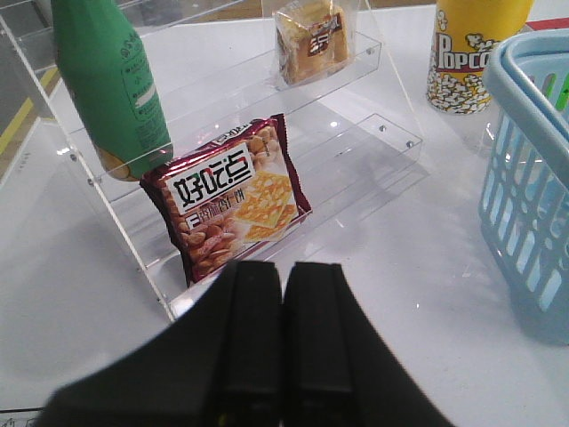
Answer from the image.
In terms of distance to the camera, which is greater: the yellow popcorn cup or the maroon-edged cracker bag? The yellow popcorn cup
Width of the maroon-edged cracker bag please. 136 millimetres
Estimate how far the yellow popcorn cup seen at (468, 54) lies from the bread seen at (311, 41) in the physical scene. 220 millimetres
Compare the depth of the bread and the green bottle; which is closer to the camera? The green bottle
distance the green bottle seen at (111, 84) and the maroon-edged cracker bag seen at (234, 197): 139 millimetres
